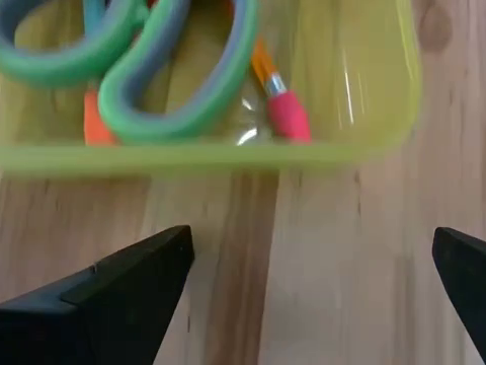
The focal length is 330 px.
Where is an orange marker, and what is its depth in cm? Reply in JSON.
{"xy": [96, 121], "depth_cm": 10.0}
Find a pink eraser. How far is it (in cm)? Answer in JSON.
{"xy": [279, 101], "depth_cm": 11.8}
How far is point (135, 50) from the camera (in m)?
0.098
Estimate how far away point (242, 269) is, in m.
0.114
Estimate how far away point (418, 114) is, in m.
0.143
